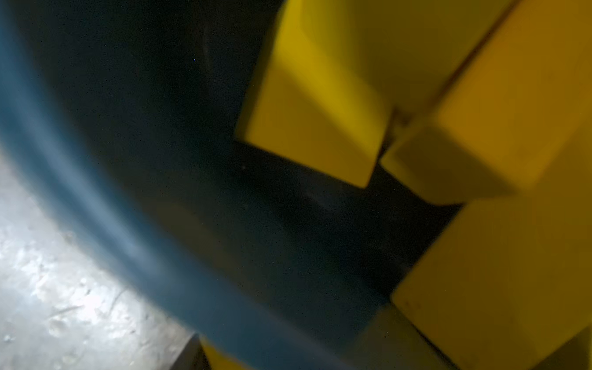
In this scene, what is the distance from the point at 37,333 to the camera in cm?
8.2

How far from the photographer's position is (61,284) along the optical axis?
3.24 inches

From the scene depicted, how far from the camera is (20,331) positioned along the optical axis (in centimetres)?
8.1

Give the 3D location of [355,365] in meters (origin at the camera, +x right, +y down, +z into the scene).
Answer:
(0.008, 0.023, 0.041)

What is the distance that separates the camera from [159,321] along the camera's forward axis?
9.2cm

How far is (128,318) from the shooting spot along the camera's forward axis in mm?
89

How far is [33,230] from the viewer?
0.258 ft

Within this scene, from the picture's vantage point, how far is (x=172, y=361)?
0.310 feet

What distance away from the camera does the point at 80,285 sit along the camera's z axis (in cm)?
8.4

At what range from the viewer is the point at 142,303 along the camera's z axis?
0.089 m
